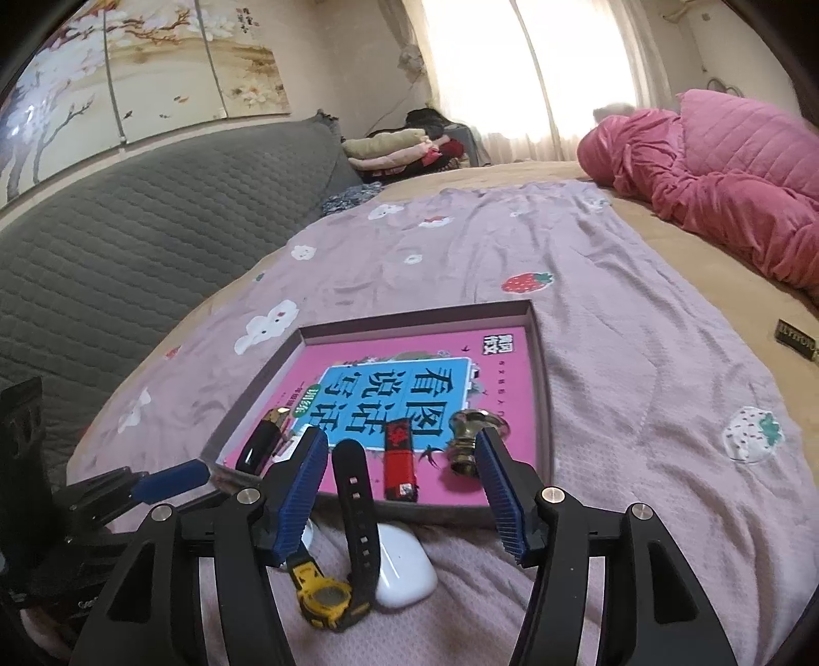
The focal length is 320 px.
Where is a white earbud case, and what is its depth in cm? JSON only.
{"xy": [406, 566], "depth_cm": 15.8}
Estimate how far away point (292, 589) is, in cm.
16.6
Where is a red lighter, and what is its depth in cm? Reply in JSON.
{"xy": [401, 455], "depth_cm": 22.3}
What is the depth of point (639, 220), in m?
0.503
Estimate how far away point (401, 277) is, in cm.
51.9
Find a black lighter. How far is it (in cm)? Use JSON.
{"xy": [263, 440], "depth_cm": 26.6}
